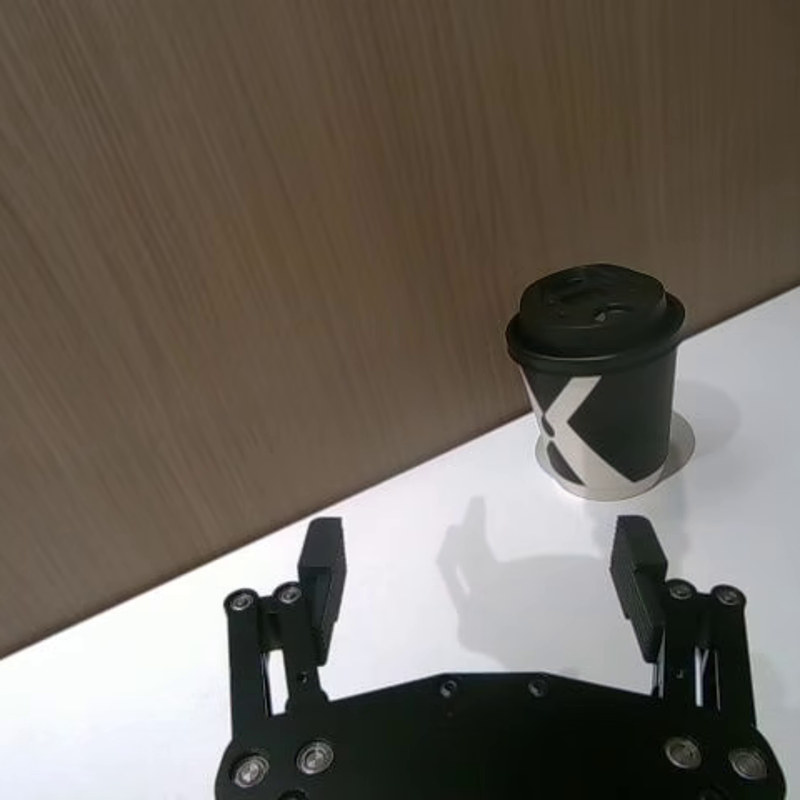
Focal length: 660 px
required jaw opening for the cup (meters):
0.07
the cup longest dimension (meters):
0.12
